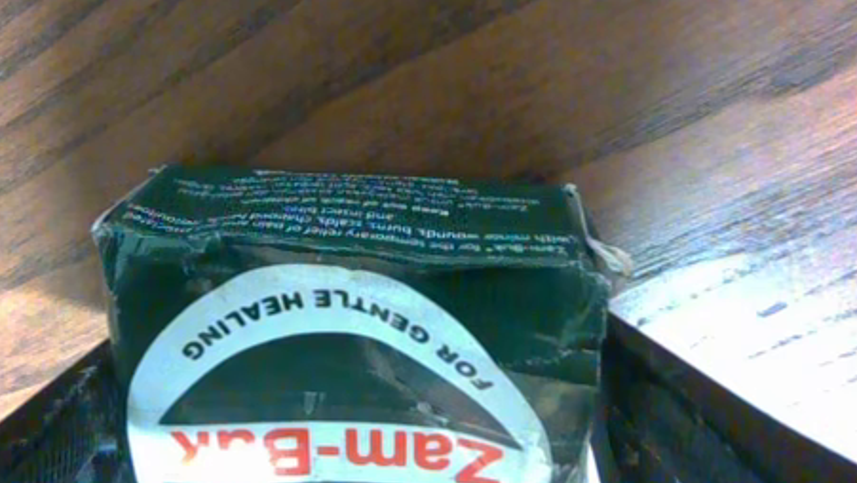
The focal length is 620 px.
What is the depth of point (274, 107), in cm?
9.4
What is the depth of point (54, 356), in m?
0.114
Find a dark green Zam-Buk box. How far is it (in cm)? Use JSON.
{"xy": [356, 314], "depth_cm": 7.3}
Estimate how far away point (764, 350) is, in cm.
9.4
